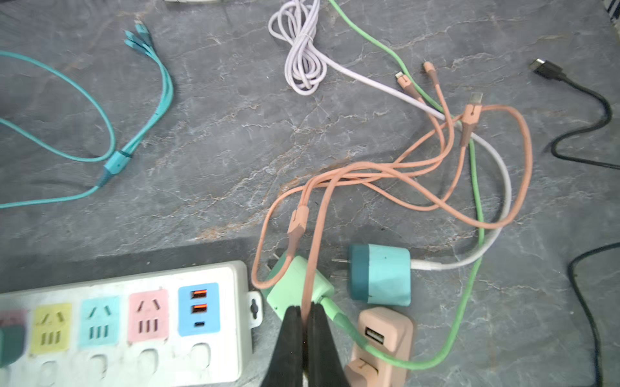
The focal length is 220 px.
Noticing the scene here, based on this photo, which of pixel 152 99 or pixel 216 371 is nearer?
pixel 216 371

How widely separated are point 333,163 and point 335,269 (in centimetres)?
9.2

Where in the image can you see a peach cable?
(436, 201)

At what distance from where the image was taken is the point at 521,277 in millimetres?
179

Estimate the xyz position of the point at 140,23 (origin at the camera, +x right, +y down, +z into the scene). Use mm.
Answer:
(-202, -197, 270)

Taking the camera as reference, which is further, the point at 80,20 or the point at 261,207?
the point at 80,20

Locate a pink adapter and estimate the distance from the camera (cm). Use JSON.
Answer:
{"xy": [386, 338], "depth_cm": 13.2}

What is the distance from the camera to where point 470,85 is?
0.215m

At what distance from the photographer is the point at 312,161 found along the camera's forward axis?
0.705 feet

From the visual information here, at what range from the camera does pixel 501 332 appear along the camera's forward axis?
0.173 metres

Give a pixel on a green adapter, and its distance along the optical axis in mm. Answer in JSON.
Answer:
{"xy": [291, 284], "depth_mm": 166}

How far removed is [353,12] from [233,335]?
321mm

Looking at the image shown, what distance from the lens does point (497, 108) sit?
20.5 centimetres

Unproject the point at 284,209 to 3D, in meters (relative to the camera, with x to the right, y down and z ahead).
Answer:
(-0.018, 0.016, 0.209)

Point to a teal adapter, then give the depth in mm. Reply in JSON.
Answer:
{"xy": [382, 274], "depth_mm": 164}

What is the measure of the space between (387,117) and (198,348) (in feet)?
0.816

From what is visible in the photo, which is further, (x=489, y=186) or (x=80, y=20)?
(x=80, y=20)

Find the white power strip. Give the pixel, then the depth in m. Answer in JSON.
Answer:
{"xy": [235, 352], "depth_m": 0.160}

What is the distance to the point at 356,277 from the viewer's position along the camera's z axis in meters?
0.165

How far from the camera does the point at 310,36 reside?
0.227 m

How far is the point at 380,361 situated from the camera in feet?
0.414

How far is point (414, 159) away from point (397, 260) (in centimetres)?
9.4
